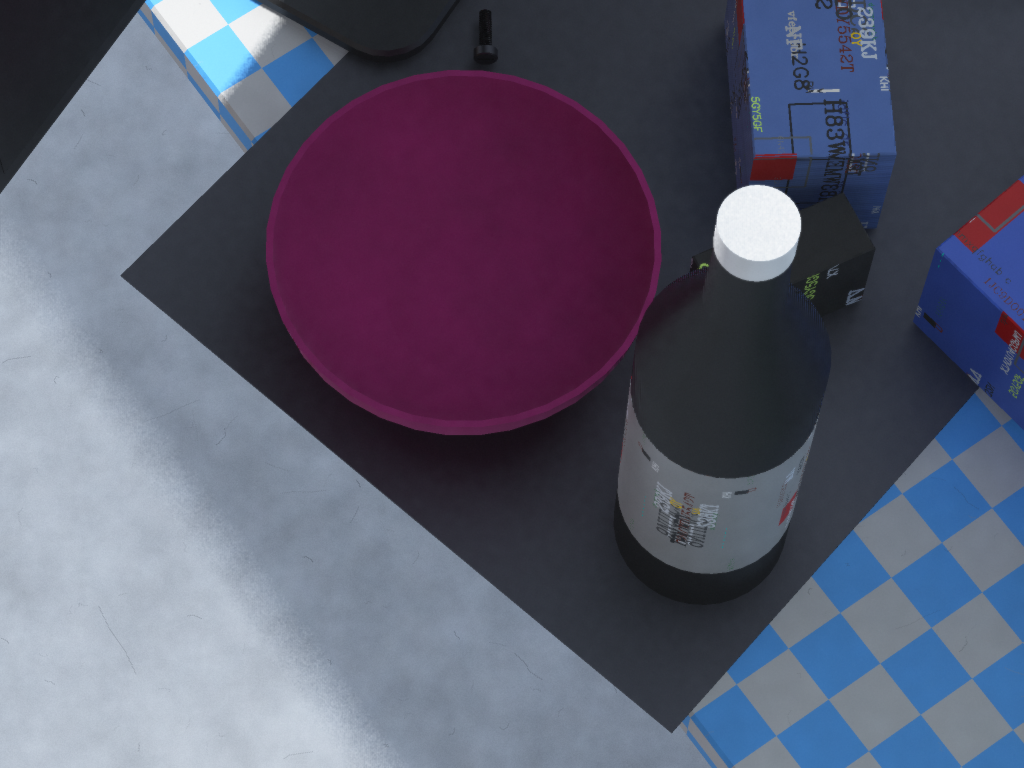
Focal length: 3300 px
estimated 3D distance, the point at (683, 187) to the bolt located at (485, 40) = 0.4 ft.
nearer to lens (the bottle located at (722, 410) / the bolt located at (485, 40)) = The bottle.
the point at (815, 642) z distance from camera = 4.7 ft.
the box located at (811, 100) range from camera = 4.7 ft.
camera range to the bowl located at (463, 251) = 4.9 ft.
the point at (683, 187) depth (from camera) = 5.0 ft.
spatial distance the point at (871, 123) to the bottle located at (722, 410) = 0.8 ft.
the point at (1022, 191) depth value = 4.7 ft.
